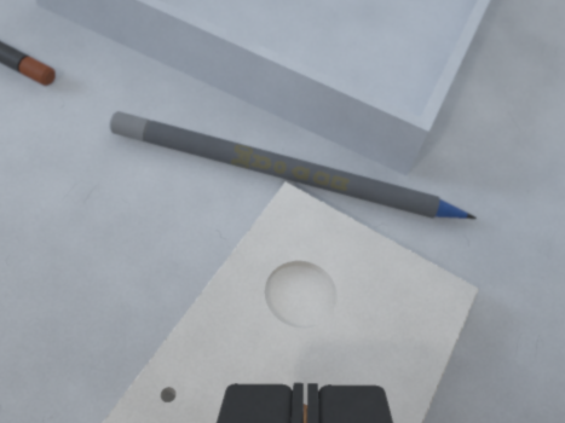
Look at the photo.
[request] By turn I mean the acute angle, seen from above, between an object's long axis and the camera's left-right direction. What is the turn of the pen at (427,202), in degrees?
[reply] around 13 degrees
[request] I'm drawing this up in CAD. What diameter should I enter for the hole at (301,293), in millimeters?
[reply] around 22 mm
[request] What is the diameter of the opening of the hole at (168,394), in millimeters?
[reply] around 4 mm
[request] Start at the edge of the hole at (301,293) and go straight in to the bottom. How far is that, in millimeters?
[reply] around 3 mm
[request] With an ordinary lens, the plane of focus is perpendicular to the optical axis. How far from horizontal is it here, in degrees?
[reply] around 34 degrees
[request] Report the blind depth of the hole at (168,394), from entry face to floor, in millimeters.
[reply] around 5 mm
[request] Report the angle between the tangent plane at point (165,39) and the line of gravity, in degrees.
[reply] around 0 degrees
